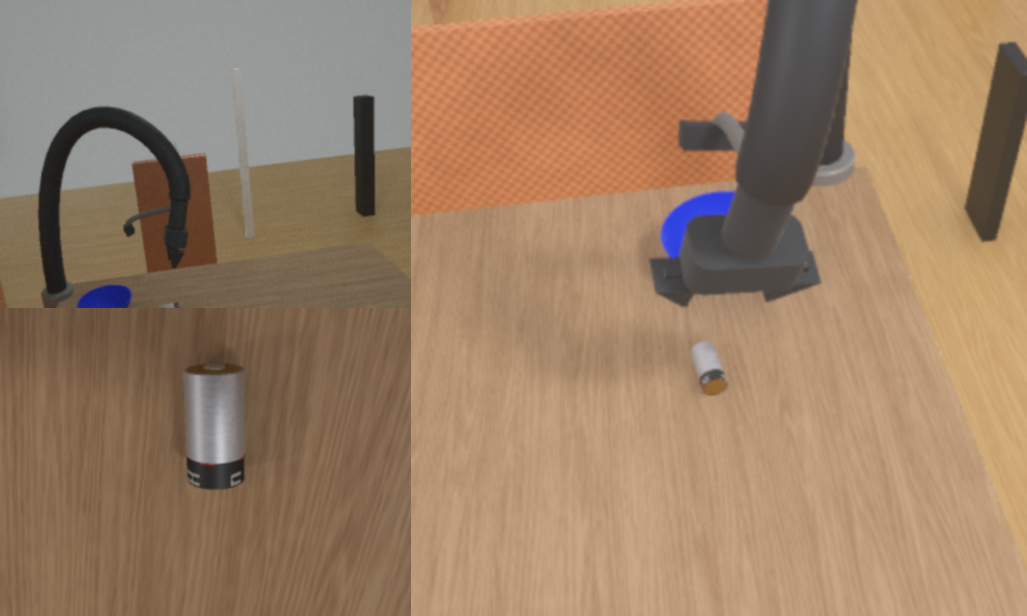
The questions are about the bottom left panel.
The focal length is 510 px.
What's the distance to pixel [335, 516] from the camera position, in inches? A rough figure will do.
about 9 in
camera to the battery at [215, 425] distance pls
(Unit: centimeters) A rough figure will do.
about 21 cm
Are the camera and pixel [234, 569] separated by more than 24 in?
nope
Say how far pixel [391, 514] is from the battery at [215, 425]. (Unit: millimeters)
about 94 mm
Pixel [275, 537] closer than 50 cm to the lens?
yep
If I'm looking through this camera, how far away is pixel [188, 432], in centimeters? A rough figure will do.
about 22 cm
